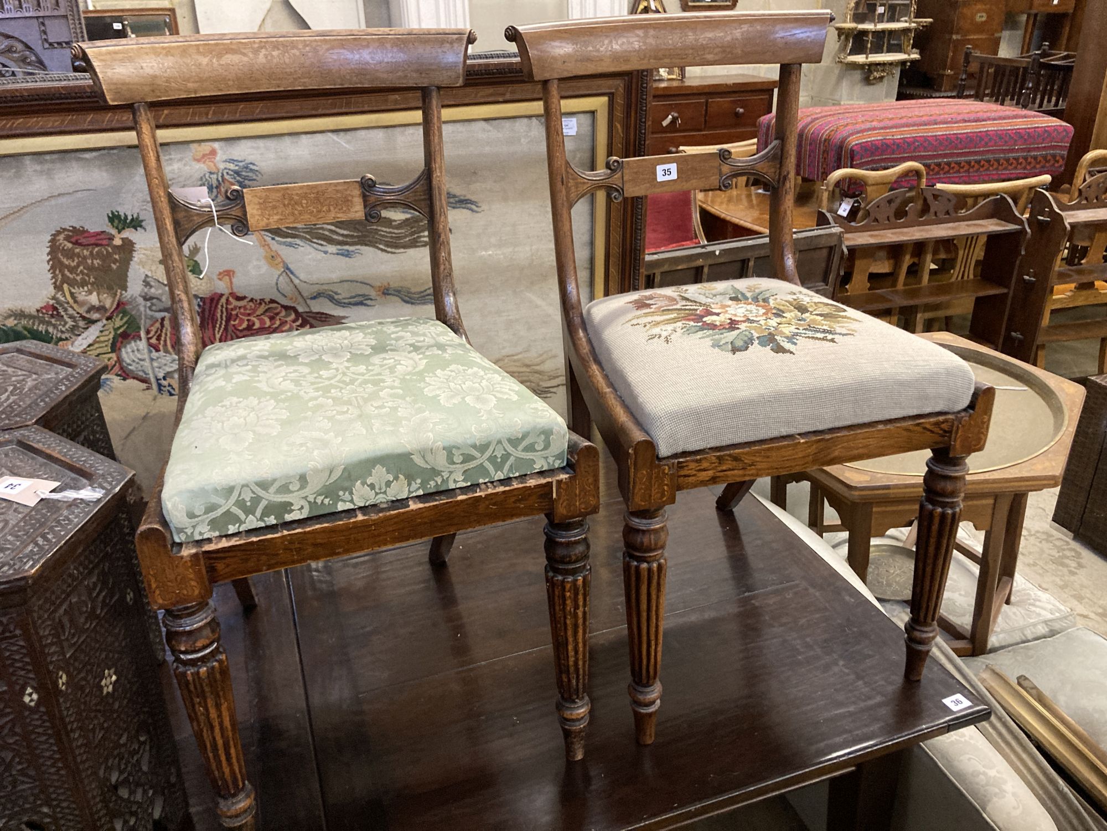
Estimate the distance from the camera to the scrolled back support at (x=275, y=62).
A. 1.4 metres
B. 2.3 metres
A.
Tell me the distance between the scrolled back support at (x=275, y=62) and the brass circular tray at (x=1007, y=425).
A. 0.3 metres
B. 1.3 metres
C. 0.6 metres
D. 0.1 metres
B.
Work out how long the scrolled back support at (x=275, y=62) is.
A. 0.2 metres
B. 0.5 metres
B.
